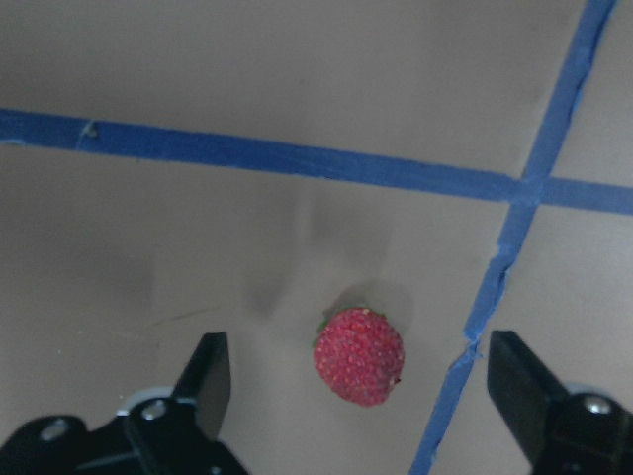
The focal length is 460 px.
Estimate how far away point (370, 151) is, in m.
0.142
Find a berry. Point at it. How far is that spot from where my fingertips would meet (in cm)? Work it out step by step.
Where the fingertips would meet: at (357, 348), depth: about 15.9 cm
Berry: at (359, 355), depth: about 14.8 cm
Ahead = object depth - fingertip depth = 14.8 - 15.9 = -1.1 cm
Right of the fingertips: about 0.0 cm
Down from the fingertips: about 0.0 cm
Distance = sqrt(ahead^2 + right^2 + down^2) = sqrt((-1.1)^2 + 0.0^2 + 0.0^2) = 1.1 cm
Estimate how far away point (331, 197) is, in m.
0.147
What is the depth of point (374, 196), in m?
0.148
